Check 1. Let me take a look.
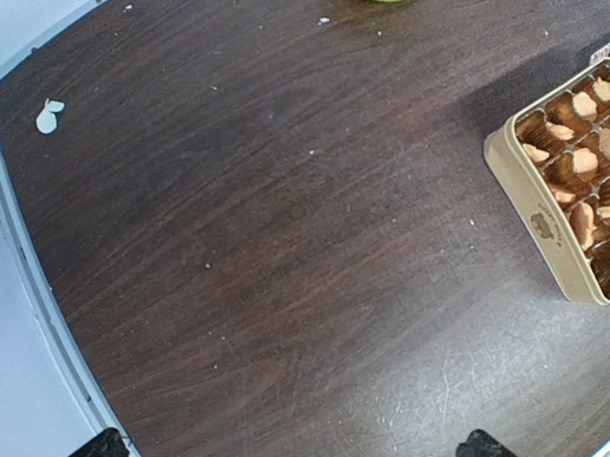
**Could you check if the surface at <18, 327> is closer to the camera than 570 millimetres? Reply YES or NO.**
YES

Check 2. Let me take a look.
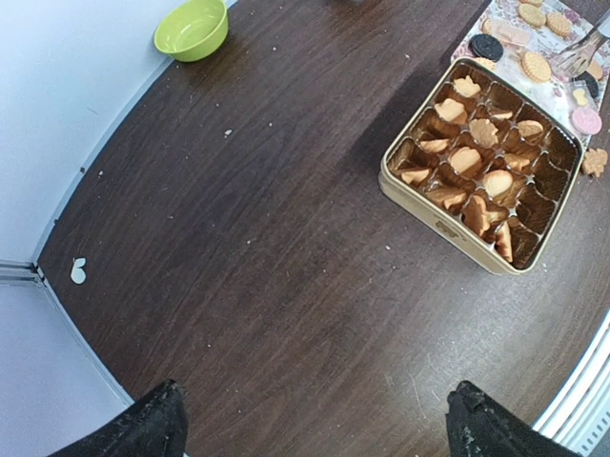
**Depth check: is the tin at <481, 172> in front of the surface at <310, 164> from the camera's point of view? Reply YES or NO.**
YES

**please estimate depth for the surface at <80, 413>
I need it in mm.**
308 millimetres

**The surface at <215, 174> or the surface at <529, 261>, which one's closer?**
the surface at <529, 261>

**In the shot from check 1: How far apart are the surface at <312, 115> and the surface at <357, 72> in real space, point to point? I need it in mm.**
61 millimetres

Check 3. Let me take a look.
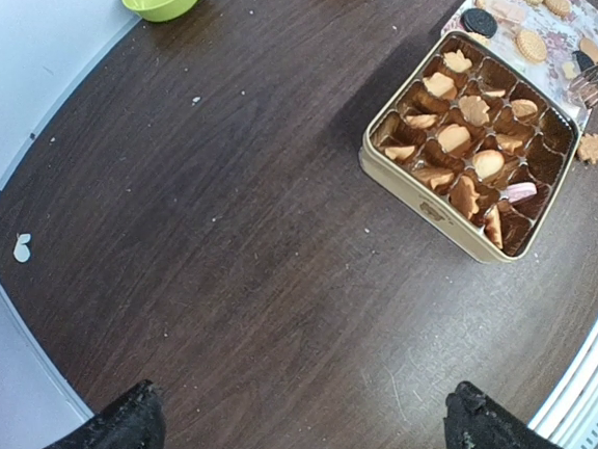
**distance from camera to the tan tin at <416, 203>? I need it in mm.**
315 millimetres

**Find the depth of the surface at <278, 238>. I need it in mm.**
339 millimetres

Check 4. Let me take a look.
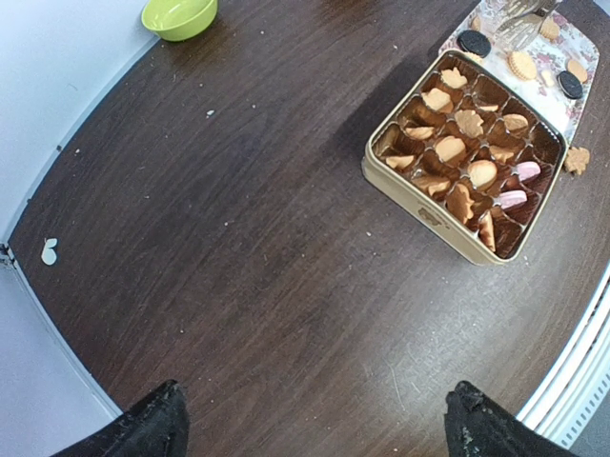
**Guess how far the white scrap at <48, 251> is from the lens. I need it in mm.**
341 millimetres

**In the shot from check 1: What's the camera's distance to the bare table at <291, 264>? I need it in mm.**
326 millimetres

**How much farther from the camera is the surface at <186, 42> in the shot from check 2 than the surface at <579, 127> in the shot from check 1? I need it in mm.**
93 millimetres

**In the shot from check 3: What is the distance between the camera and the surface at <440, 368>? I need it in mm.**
308 millimetres

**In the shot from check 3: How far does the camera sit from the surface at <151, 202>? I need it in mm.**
354 millimetres

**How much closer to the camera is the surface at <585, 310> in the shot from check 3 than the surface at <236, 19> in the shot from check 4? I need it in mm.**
75 millimetres

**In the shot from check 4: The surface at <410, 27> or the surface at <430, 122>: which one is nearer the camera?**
the surface at <430, 122>

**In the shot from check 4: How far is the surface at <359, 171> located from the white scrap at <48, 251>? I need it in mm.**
429 millimetres

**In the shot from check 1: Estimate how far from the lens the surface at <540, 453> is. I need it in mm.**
299 millimetres

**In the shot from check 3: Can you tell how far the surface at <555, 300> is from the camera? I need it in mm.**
308 millimetres

